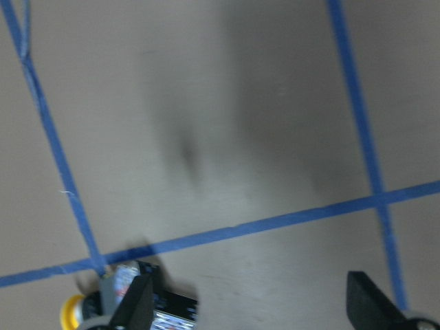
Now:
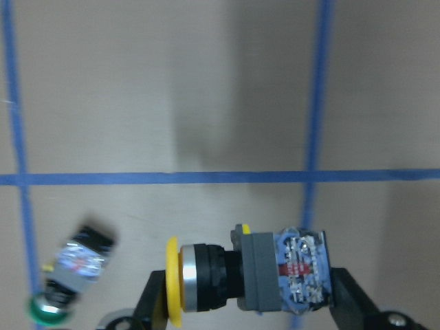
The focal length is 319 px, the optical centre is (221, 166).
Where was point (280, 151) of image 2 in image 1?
[344, 180]
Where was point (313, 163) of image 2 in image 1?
[382, 185]
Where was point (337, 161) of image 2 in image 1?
[408, 177]
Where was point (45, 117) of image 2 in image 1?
[105, 198]
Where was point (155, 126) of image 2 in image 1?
[210, 183]
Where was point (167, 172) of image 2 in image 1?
[231, 226]
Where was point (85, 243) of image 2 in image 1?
[170, 312]
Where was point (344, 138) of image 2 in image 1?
[409, 152]
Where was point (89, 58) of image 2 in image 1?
[135, 134]
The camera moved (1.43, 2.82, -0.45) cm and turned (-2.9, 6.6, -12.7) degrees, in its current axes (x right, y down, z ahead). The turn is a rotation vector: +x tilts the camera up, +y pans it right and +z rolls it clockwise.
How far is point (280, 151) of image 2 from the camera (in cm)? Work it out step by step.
Match in image 1: (344, 180)
Lens distortion: small
Without the rotation = (344, 180) rotated by (2.9, -6.6, 12.7) degrees = (299, 185)
Shift in y = 185 - 151 = 34 px
Pixels from centre = 185 - 166 = 19 px
Depth = (focal length * move down - pixels from centre * move ahead) / shift = (319 * 2.82 - 19 * (-0.45)) / 34 = (899.58 - (-8.55)) / 34 = 908.13 / 34 = 26.7 cm
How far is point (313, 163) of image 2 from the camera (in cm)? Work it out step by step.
Match in image 1: (382, 185)
Lens distortion: small
Without the rotation = (382, 185) rotated by (2.9, -6.6, 12.7) degrees = (332, 198)
Shift in y = 198 - 163 = 35 px
Pixels from centre = 198 - 166 = 32 px
Depth = (focal length * move down - pixels from centre * move ahead) / shift = (319 * 2.82 - 32 * (-0.45)) / 35 = (899.58 - (-14.4)) / 35 = 913.98 / 35 = 26.1 cm
